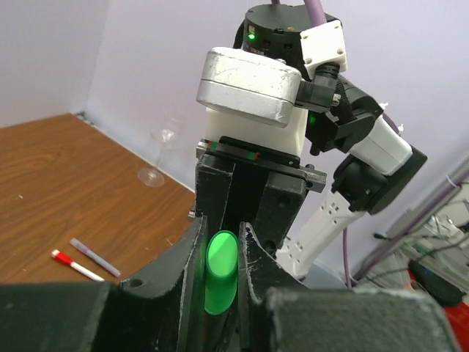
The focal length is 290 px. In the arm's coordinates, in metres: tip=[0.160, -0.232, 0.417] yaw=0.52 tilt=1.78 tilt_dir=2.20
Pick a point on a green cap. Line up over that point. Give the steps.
Green cap: pixel (222, 249)
Going straight down, the gripper lands at: (223, 225)
Offset right in the image ≈ -0.004 m
Offset up in the image ≈ -0.024 m
Image right, in the arm's axes = (cos(yaw), sin(yaw)) = (cos(0.52), sin(0.52)) = (0.868, 0.497)
Image up, in the arm's axes = (-sin(yaw), cos(yaw)) = (-0.497, 0.868)
Move = offset right × image right + offset up × image up = -0.004 × (0.868, 0.497) + (-0.024) × (-0.497, 0.868) = (0.008, -0.023) m
New position = tip + move = (0.160, -0.232) + (0.008, -0.023) = (0.168, -0.255) m
Length of the move = √(0.008² + (-0.023)²) = 0.024 m
Lined up to begin with (within 0.02 m)? 0.024 ≥ 0.02, so no
